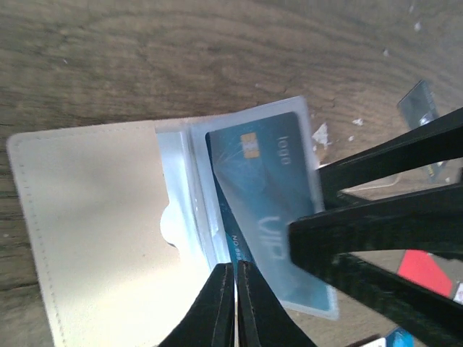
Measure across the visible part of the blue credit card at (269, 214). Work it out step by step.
Real size ≈ 7.6 cm
Edges: (250, 121), (287, 300)
Size in the image = √((287 − 250)² + (300 − 121)²) = 183 px
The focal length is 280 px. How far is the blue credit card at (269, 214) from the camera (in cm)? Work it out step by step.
Depth = focal length × real size / size in the image = 280 × 7.6 / 183 = 11.6 cm
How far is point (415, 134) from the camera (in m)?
0.100
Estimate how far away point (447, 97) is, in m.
0.288
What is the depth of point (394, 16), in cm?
24.9
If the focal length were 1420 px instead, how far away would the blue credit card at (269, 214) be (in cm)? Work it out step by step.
Depth = focal length × real size / size in the image = 1420 × 7.6 / 183 = 59.0 cm
